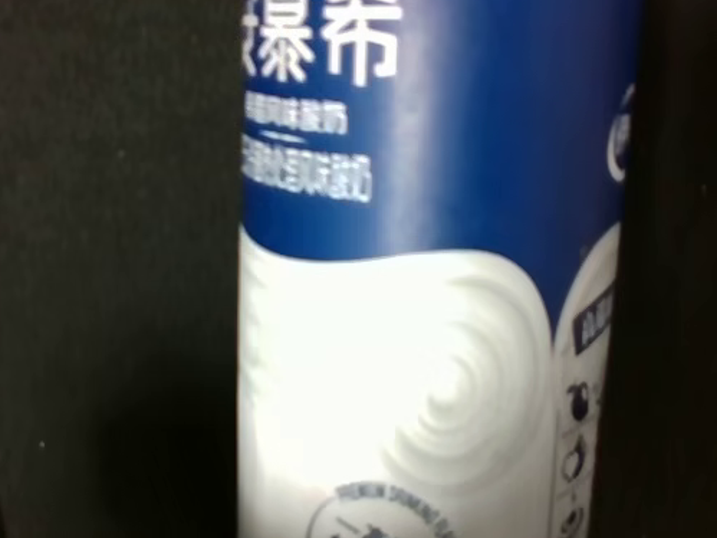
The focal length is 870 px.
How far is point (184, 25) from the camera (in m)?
0.137
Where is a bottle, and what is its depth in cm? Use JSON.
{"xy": [436, 133], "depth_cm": 9.6}
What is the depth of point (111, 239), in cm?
14.6
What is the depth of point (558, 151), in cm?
10.0
